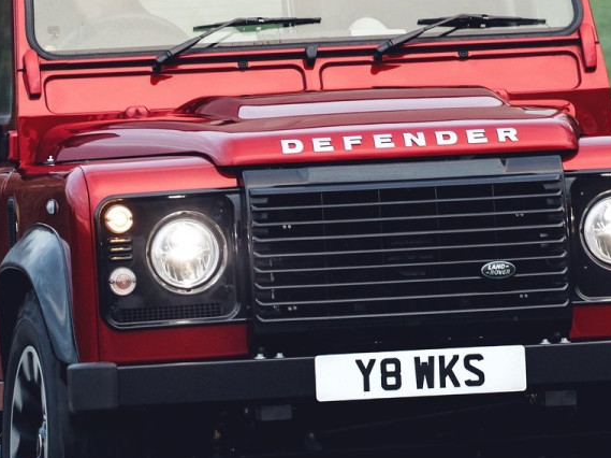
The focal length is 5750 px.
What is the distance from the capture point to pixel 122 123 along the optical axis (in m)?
20.5

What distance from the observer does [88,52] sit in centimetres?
2108

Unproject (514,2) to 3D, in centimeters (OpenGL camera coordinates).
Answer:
(80, 86, -2188)

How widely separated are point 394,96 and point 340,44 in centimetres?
110

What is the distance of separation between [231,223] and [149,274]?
32 cm

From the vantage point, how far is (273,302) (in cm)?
1833

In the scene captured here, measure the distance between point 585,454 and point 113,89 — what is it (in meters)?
2.27

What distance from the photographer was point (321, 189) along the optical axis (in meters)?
18.4

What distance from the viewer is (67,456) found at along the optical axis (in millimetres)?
18225

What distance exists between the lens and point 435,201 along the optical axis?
730 inches

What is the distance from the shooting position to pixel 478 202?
60.9 ft

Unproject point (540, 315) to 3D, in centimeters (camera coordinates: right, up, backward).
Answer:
(76, -28, -1867)

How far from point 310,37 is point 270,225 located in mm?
3035

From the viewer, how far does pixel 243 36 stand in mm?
21125

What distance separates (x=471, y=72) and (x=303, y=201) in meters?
3.08

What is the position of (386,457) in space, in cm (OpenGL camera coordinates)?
(27, -77, -1945)

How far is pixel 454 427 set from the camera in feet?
63.0

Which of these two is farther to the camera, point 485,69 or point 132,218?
point 485,69

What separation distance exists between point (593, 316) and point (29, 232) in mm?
1991
